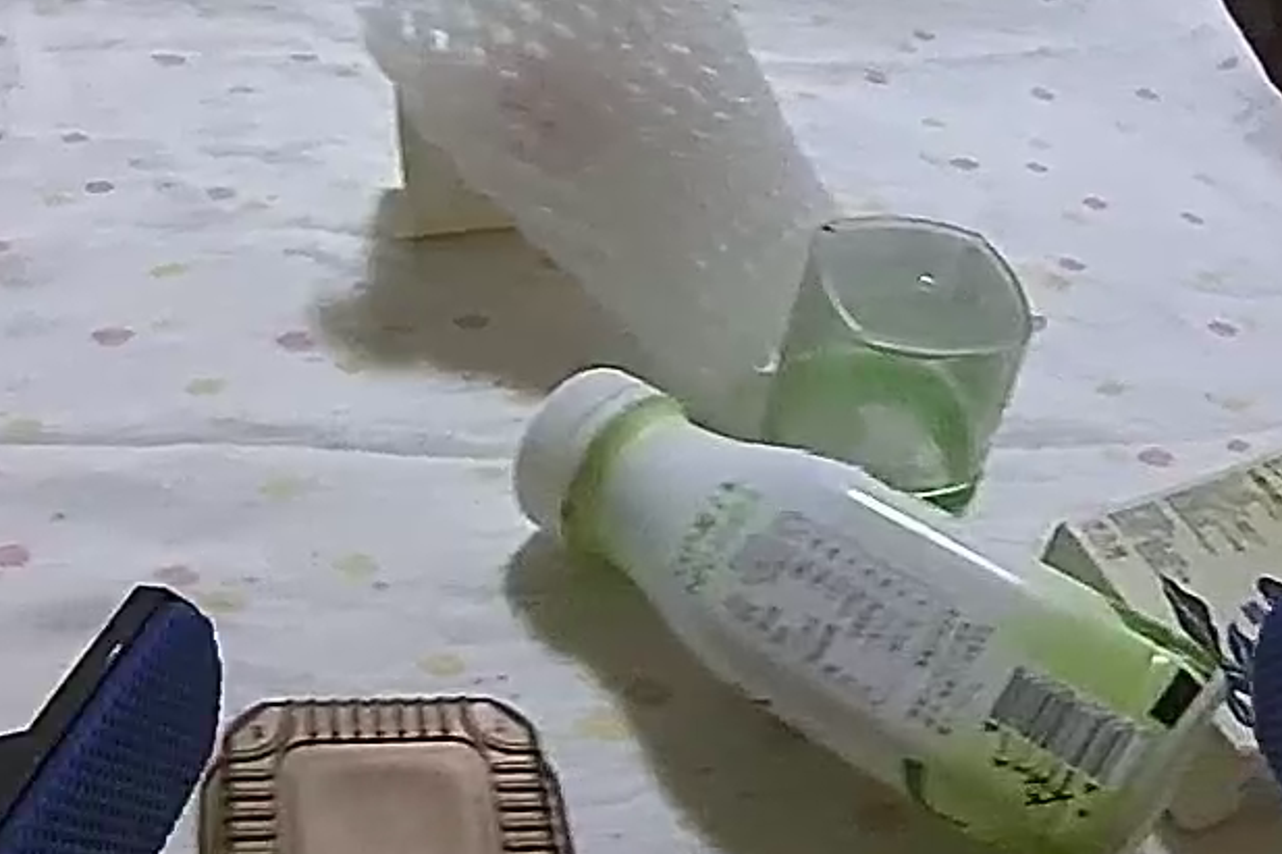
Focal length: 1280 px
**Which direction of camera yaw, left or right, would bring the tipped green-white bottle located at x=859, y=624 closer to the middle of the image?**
Right

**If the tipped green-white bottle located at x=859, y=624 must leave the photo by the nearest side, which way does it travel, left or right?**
Right

